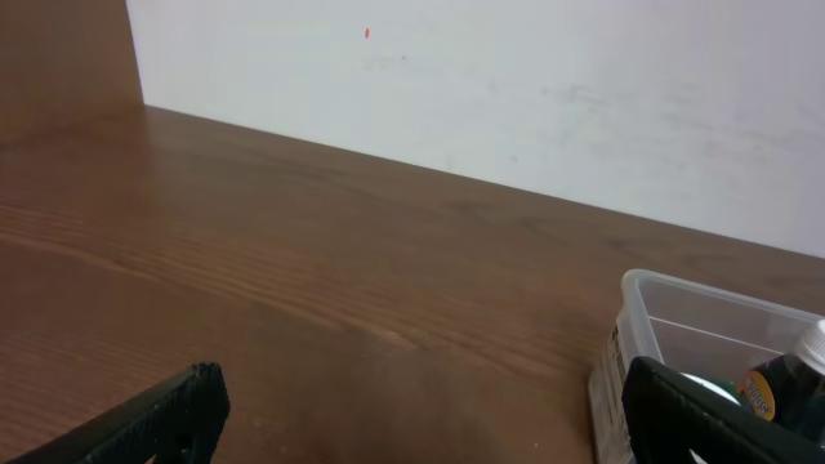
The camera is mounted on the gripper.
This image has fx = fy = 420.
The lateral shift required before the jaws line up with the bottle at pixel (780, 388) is 0.210 m right.
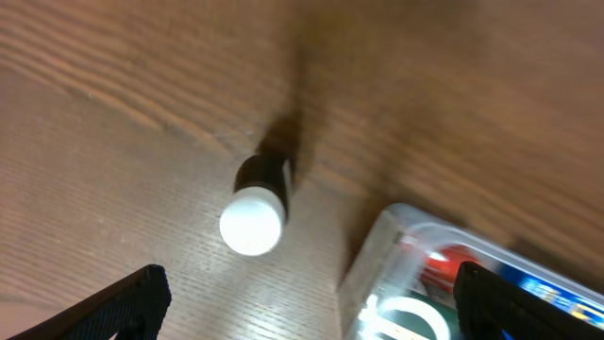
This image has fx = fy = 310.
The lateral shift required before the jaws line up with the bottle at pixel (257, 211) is 0.021 m left.
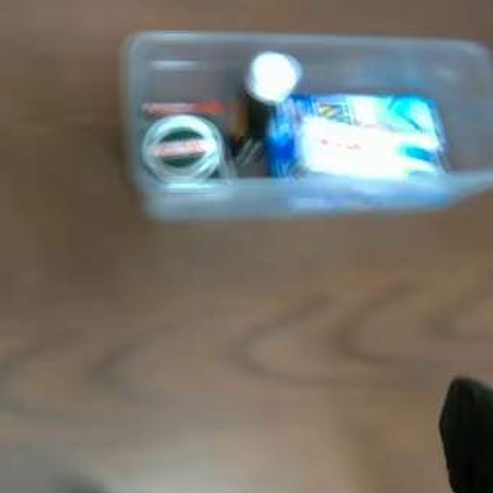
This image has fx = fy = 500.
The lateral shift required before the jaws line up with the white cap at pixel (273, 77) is 0.059 m right.
